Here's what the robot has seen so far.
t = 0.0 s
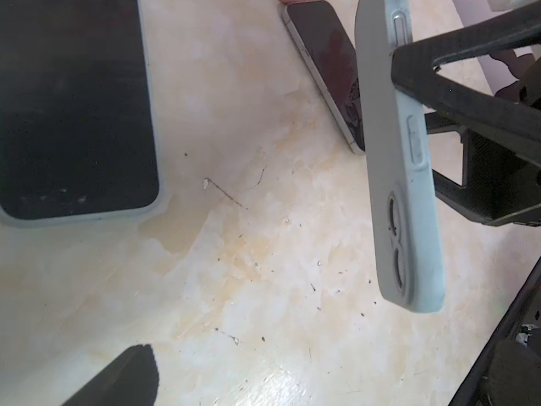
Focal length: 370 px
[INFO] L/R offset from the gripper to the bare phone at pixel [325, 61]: right 0.7 centimetres
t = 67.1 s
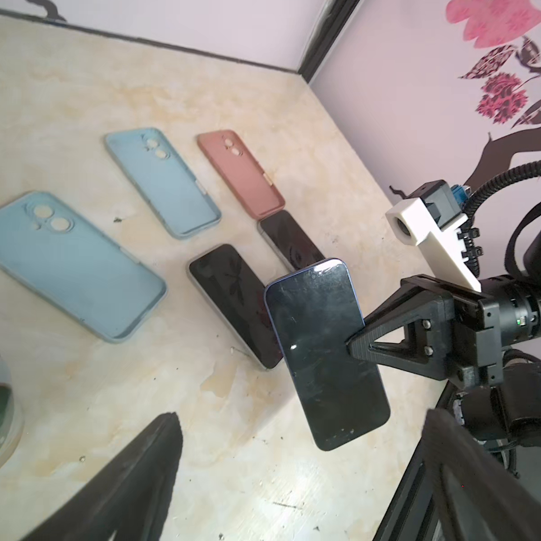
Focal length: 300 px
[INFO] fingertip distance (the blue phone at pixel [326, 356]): 15.7 centimetres
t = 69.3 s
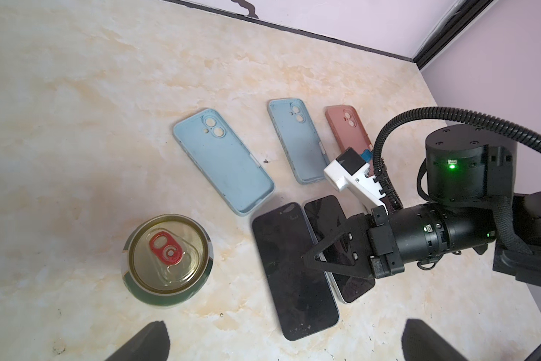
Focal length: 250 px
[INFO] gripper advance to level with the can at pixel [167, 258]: 7.9 centimetres
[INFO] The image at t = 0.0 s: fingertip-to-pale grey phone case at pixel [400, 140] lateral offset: right 3.1 centimetres
